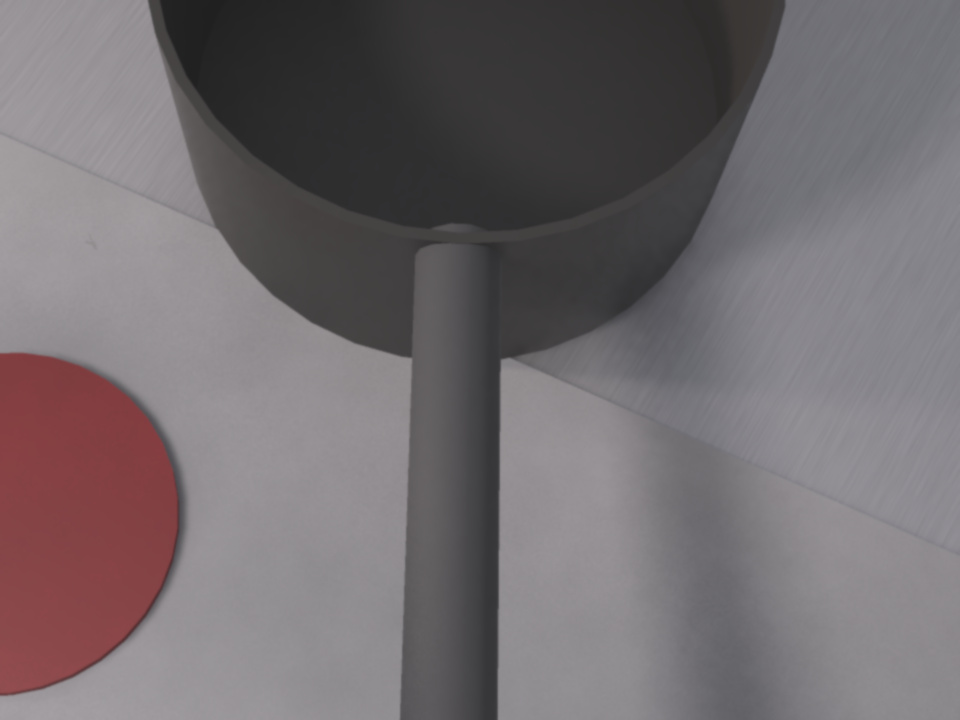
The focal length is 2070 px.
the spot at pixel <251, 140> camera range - 0.622 meters
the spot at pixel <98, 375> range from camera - 0.595 meters
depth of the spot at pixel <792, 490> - 0.596 meters
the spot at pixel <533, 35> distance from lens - 0.638 meters
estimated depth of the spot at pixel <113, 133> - 0.627 meters
